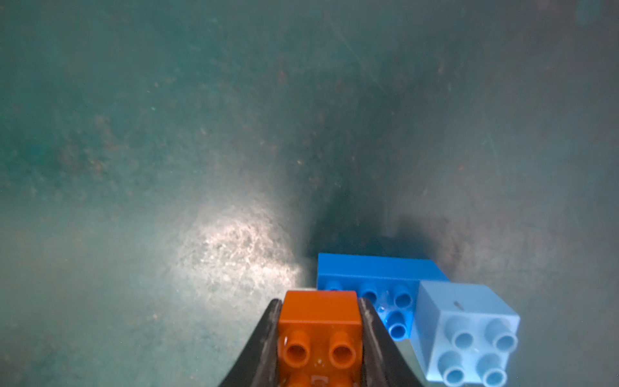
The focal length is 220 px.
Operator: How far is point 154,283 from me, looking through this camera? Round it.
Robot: 5 inches
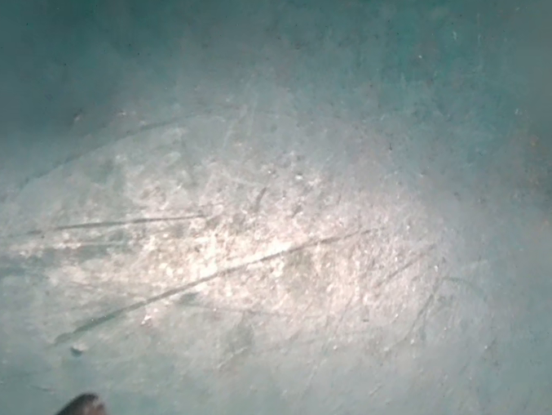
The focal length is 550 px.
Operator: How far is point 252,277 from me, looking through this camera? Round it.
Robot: 7 inches
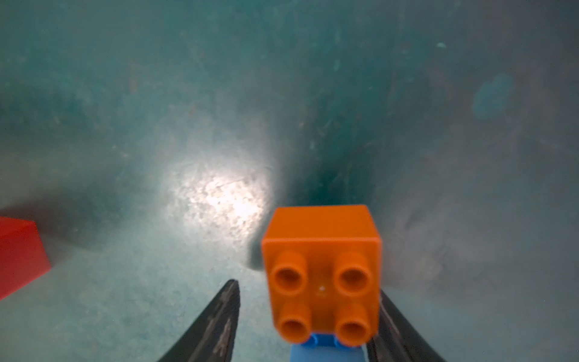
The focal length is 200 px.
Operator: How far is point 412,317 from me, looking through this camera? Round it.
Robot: 4 inches
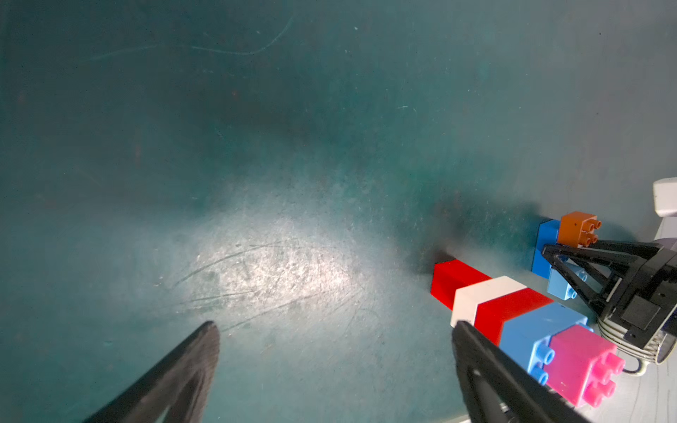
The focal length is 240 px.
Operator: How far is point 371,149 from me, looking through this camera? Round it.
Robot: 7 inches
